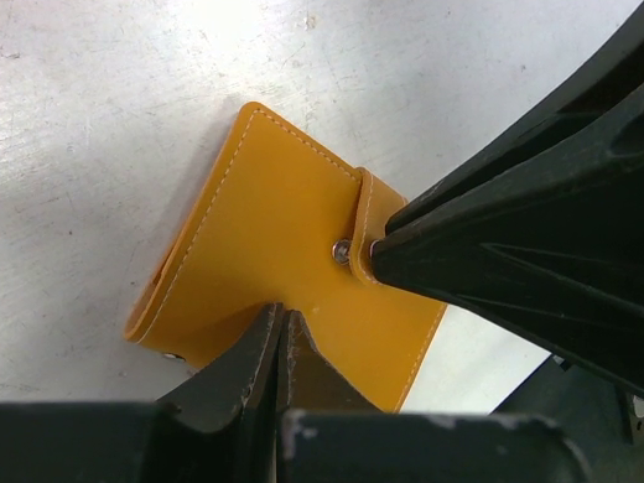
Depth comparison between the spot at pixel (535,25) and the spot at pixel (208,406): which is farther?
the spot at pixel (535,25)
From where this photo was taken, how far away is the spot at pixel (161,118)?
approx. 14.1 cm
Determine the additional camera distance of the spot at pixel (555,325) over the spot at pixel (638,141).
approx. 4.2 cm
Give me the range from the camera to the spot at pixel (616,361).
approx. 11.5 cm
Depth reading at the spot at pixel (442,34)?
approx. 20.1 cm
Distance of the spot at pixel (535,25) relative to the spot at pixel (442,34)?
approx. 6.3 cm
Between the spot at pixel (161,118) and the spot at pixel (616,361), what's the distance?
approx. 13.4 cm
